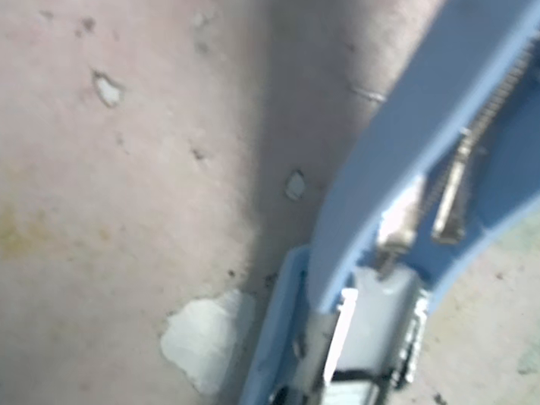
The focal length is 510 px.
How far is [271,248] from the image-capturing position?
3.70 inches

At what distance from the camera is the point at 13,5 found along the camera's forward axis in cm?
6.6

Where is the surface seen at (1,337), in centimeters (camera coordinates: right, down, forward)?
(-4.4, 2.0, 8.0)

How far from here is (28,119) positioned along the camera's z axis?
7.1cm

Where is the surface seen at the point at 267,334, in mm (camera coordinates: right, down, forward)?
(-1, 23, 95)

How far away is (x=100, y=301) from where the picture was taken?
0.278ft

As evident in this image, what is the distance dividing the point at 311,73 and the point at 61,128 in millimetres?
41

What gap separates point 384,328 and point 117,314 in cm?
4.6

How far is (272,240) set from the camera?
94 mm

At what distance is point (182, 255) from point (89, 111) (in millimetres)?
28

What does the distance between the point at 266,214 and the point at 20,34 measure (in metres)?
0.05

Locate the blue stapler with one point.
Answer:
(426, 113)

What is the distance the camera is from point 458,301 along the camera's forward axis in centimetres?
11.7

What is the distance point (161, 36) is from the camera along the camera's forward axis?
74 millimetres

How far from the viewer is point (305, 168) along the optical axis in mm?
91
